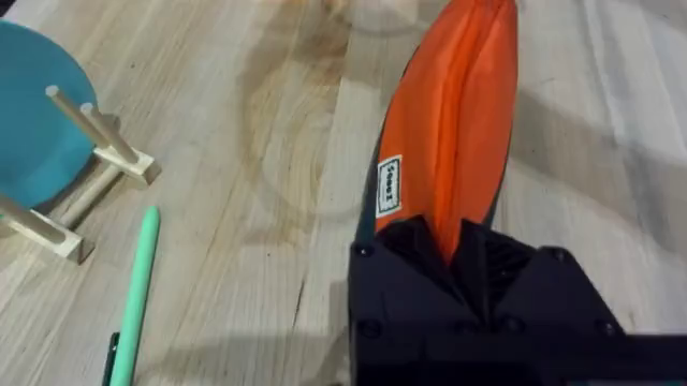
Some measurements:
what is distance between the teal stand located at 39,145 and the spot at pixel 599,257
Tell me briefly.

Around 14.7in.

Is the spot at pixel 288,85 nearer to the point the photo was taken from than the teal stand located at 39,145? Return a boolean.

False

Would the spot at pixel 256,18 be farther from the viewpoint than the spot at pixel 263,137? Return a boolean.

True

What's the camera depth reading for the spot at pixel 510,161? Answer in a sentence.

It's 11.8in away.

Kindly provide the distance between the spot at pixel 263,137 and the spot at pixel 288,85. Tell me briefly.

Best guess: 2.2in.

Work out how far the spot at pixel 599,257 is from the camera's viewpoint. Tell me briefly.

Approximately 10.5in.

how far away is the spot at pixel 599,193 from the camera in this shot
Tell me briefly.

About 11.4in from the camera.

